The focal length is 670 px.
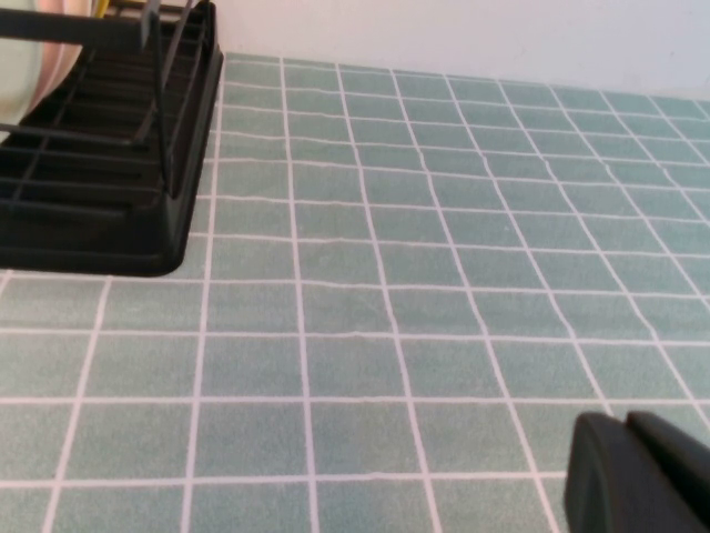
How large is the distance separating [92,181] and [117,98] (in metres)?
0.09

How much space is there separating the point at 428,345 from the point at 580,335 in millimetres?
85

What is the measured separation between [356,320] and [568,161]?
0.785ft

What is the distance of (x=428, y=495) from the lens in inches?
10.44

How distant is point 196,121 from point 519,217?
8.15 inches

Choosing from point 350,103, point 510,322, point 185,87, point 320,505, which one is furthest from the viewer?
point 350,103

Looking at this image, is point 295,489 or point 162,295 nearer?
point 295,489

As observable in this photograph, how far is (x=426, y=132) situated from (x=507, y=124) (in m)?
0.07

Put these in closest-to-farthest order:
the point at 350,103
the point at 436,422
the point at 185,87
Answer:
the point at 436,422, the point at 185,87, the point at 350,103

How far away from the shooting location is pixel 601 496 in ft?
0.30

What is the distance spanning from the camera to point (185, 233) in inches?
13.78

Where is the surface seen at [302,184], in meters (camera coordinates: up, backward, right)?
(0.055, -0.406, -0.027)

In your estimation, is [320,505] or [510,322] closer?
[320,505]

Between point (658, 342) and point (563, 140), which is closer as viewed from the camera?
point (658, 342)

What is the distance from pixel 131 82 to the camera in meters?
0.43

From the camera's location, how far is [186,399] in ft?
0.92

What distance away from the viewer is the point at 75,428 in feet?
0.86

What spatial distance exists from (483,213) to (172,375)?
22.1cm

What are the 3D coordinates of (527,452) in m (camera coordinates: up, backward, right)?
(-0.076, -0.289, 0.078)

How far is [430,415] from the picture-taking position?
294 millimetres

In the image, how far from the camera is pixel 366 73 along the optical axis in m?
0.53

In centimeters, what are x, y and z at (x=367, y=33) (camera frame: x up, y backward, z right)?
(18.7, -52.4, 1.7)

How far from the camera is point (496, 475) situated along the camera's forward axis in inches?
10.92
